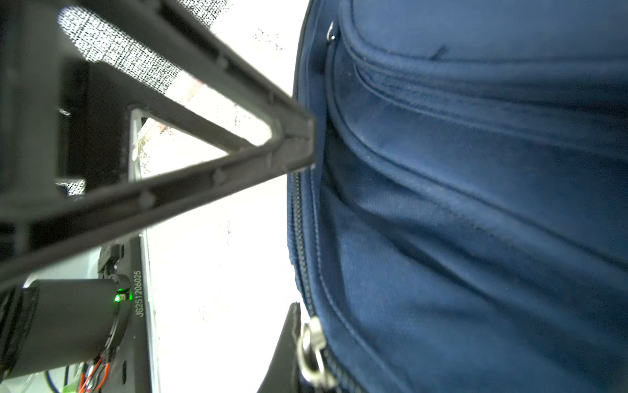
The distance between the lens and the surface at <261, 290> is 5.7 inches.
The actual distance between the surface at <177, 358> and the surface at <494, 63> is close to 9.9 inches.
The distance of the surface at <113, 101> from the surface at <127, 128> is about 0.4 inches.
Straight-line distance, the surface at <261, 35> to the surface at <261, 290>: 9.5 inches.
